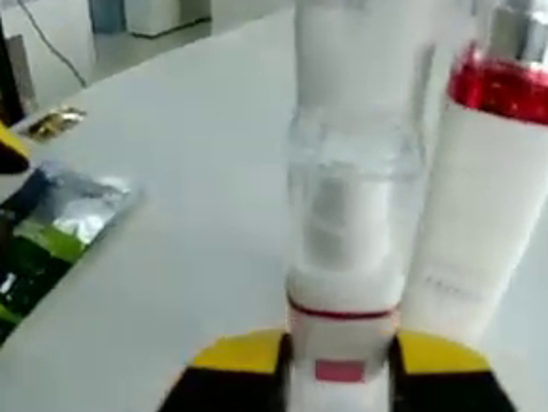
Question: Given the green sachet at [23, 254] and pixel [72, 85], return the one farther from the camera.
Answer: Pixel [72, 85].

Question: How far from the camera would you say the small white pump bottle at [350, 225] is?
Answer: 3.2 inches.

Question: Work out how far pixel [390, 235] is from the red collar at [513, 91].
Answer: 2.0 inches.

